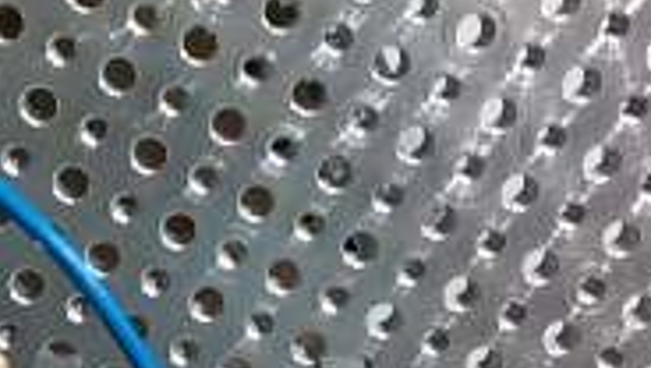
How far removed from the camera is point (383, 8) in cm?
25.1

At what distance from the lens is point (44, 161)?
9.74 inches

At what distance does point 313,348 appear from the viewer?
0.899 ft

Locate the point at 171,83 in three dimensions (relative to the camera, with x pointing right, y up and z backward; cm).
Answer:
(-3.6, 2.4, -24.8)

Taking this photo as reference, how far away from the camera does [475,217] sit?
0.874 feet

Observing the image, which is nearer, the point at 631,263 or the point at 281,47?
the point at 281,47

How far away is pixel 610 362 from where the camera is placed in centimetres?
28.4

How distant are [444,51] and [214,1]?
0.05 meters

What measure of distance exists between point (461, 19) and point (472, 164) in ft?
0.12

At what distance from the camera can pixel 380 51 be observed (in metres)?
0.25

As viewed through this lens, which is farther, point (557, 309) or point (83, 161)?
point (557, 309)

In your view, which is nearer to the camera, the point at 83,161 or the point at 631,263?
the point at 83,161

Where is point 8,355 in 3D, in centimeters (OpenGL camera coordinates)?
(-7.9, -4.3, -25.7)

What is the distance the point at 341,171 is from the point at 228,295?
0.04 metres

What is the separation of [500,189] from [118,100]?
9.4 cm

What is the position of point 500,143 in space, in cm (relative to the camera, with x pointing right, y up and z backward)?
(4.1, 0.9, -26.3)

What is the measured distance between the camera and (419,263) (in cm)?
27.1

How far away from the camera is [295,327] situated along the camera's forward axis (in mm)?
266

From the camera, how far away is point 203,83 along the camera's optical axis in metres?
0.25

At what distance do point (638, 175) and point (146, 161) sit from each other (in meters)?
0.12

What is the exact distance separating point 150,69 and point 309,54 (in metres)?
0.04
